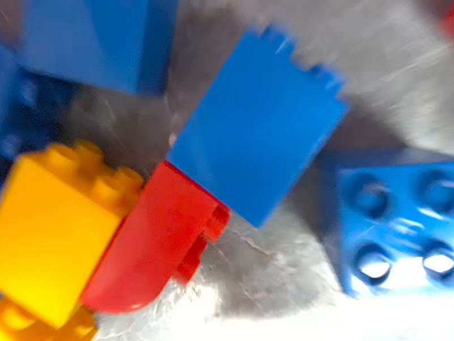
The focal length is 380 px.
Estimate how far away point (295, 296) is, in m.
0.14
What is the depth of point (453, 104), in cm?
12.4
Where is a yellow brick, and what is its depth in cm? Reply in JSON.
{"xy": [67, 198], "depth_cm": 10.8}
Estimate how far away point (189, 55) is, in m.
0.13
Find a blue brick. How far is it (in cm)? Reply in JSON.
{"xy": [271, 111], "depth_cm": 9.8}
